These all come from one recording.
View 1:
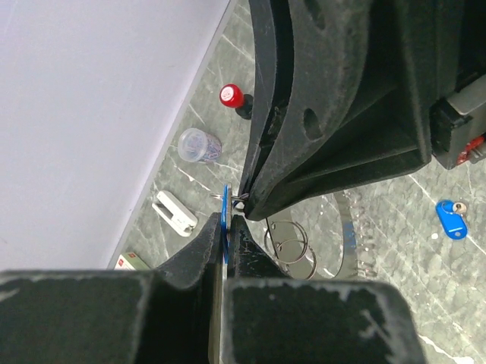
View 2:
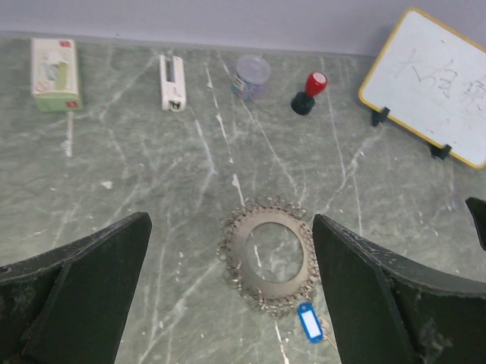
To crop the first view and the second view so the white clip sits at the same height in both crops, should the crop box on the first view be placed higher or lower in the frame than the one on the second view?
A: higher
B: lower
B
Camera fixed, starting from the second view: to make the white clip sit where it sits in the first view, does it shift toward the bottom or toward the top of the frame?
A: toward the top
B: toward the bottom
B
